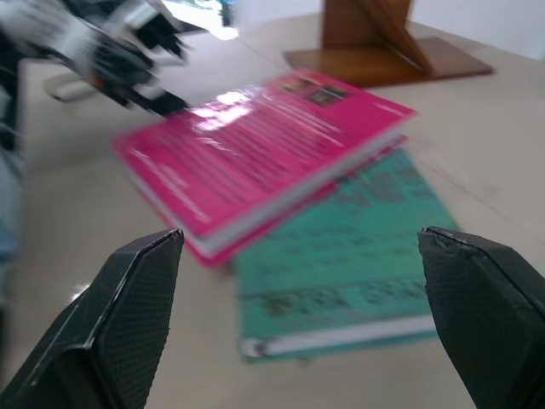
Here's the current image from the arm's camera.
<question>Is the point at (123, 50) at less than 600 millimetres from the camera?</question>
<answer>yes</answer>
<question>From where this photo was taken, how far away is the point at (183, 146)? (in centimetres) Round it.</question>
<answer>30 centimetres</answer>
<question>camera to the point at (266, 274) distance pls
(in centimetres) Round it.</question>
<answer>23 centimetres</answer>
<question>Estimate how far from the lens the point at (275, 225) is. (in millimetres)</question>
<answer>264 millimetres</answer>
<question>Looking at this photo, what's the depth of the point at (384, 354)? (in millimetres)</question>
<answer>214 millimetres</answer>
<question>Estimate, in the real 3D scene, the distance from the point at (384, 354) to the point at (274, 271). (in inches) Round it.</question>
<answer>3 inches</answer>
